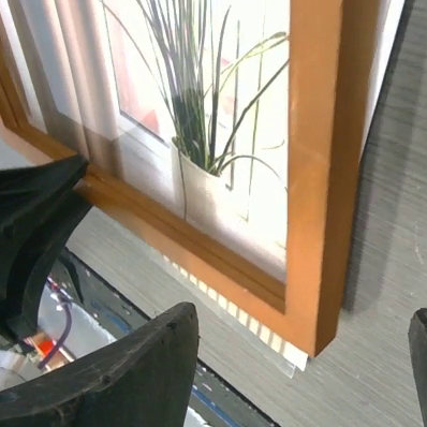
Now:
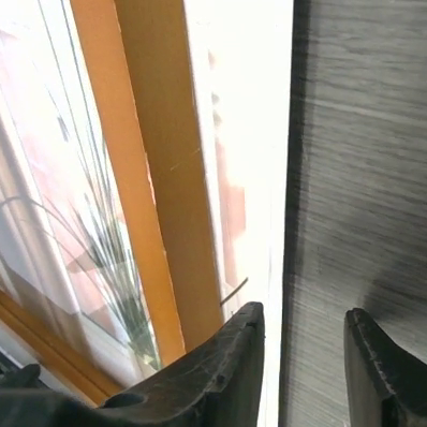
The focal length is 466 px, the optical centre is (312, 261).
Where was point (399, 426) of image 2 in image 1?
on the gripper
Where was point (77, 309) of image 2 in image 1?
[116, 104]
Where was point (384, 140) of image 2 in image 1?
out of view
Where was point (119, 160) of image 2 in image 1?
out of view
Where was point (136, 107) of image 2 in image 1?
out of view
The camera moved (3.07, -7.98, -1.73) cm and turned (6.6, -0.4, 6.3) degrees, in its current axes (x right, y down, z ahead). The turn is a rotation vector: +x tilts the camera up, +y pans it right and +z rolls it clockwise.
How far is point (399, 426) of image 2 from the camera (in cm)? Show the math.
In image 1: it moves with the camera, so can't triangulate
Depth ≈ 5.1 cm
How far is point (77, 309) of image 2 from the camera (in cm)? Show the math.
In image 1: (116, 104)
Lens distortion: small
Without the rotation = (116, 104) rotated by (-6.6, 0.4, -6.3) degrees = (113, 183)
Disparity in y = 183 − 309 = -126 px
Pixels from centre = 183 − 261 = -78 px
Depth = (focal length × move down − pixels from centre × move ahead) / disparity = (466 × (-7.98) − (-78) × (-1.73)) / (-126) = (-3718.68 − 134.94) / (-126) = -3853.62 / (-126) = 30.6 cm
